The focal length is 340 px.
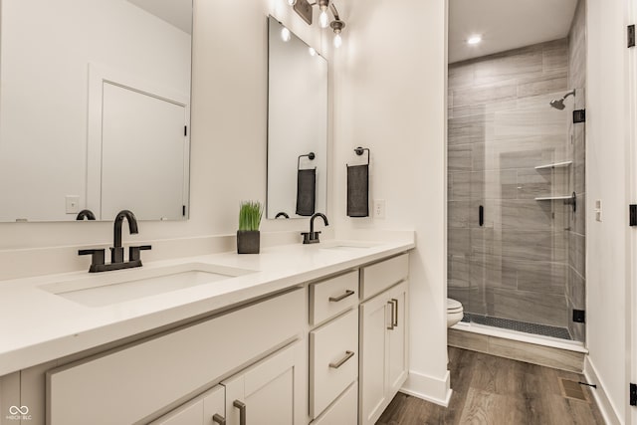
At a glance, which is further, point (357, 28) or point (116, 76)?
point (357, 28)

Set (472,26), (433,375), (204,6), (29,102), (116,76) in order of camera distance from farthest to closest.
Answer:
(472,26), (433,375), (204,6), (116,76), (29,102)

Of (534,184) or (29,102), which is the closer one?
(29,102)

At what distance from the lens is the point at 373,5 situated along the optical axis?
6.95 ft

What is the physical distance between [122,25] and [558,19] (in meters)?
3.21

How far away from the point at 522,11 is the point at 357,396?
3.02 meters

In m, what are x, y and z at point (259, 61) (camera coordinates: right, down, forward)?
(-0.30, -0.76, 1.70)

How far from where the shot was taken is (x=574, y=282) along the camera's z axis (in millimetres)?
2604

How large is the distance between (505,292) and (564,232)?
721 millimetres

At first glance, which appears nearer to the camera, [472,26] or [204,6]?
[204,6]

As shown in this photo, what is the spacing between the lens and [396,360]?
1750mm

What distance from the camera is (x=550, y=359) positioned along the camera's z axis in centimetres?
229

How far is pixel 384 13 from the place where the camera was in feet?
6.80

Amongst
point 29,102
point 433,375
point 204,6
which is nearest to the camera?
point 29,102

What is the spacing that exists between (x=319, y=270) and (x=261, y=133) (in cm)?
92

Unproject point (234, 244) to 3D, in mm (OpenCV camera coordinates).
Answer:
(-382, 144, 1525)

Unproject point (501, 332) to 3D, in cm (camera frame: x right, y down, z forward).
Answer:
(136, 90, 250)

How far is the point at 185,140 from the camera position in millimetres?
1333

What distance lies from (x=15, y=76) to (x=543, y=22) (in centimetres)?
349

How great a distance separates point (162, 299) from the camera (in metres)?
0.68

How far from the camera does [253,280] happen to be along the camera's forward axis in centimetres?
86

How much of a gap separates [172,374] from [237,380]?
0.18 meters

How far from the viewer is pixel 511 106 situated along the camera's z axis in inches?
120
